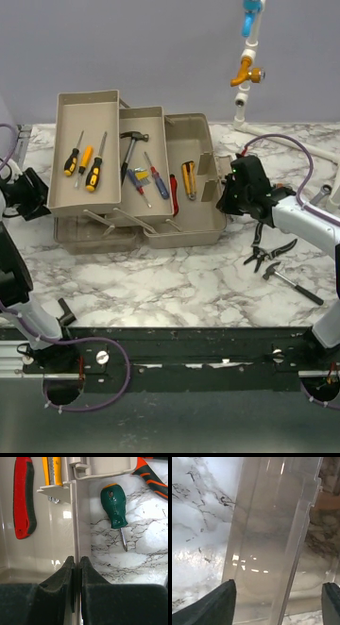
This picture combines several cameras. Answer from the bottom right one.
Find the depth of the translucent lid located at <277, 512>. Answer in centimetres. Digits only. 26.3
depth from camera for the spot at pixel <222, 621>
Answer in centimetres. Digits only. 12.5
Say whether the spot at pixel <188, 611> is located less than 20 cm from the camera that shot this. yes
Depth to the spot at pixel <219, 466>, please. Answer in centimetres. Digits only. 22.0
